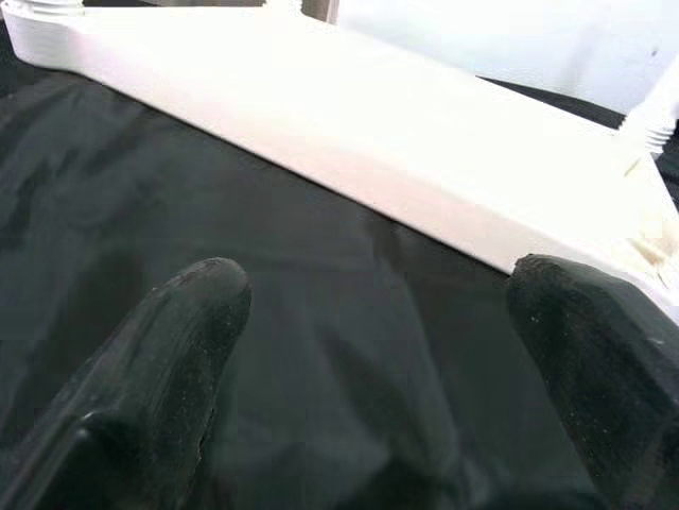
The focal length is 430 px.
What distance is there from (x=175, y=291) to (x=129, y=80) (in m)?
0.244

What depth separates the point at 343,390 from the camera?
0.152m

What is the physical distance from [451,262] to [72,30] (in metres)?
0.267

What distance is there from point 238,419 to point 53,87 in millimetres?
240

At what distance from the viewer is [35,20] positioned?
9.81 inches

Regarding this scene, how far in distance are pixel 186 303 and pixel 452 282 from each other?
0.166m

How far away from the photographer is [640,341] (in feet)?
0.201

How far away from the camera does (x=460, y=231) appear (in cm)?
23.4

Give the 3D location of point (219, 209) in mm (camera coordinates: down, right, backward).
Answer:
(-23, -63, -213)

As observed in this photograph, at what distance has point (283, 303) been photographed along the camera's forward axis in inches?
7.01

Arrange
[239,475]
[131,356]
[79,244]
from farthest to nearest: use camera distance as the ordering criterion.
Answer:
[79,244]
[239,475]
[131,356]

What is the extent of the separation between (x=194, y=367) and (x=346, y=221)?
0.171 meters

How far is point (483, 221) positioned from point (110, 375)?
0.203m

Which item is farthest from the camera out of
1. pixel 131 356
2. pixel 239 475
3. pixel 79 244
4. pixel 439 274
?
pixel 439 274

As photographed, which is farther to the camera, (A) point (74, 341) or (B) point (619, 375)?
(A) point (74, 341)

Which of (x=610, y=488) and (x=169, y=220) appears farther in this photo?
(x=169, y=220)

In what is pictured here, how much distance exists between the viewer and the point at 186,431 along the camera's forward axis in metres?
0.070

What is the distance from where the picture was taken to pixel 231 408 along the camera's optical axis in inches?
5.41

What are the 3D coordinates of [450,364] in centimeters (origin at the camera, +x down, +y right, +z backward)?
(4.4, 4.3, -17.2)

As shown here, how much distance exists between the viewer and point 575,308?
0.243ft

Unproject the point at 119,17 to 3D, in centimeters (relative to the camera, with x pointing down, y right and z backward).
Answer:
(-17.7, -16.7, -31.1)

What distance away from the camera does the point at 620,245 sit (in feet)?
0.812
